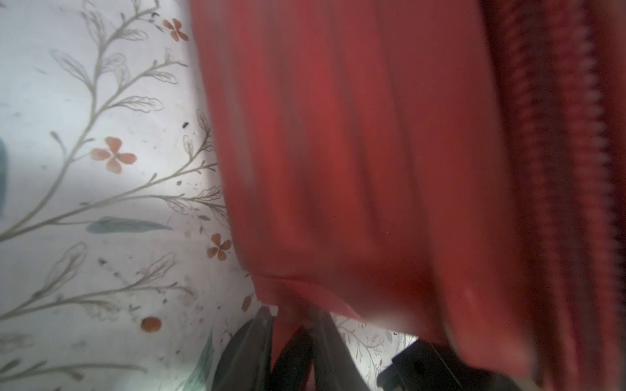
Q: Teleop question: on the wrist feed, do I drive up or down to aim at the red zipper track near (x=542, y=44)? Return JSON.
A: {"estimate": "up"}
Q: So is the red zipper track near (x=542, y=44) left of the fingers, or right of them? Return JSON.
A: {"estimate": "right"}
